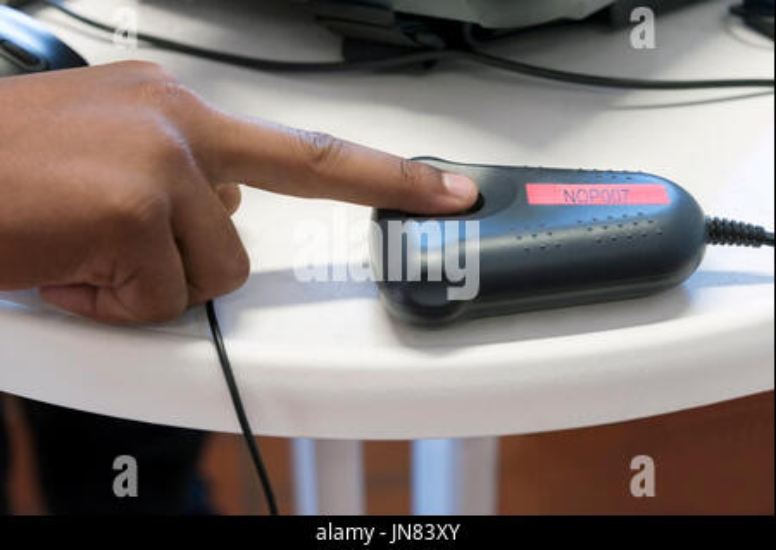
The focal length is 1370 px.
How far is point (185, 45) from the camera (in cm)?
47.6
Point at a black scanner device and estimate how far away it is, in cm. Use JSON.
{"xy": [544, 242], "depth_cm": 34.4}
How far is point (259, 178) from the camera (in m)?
0.35
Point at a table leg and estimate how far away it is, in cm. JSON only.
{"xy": [456, 476], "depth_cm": 63.8}
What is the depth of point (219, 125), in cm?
34.8
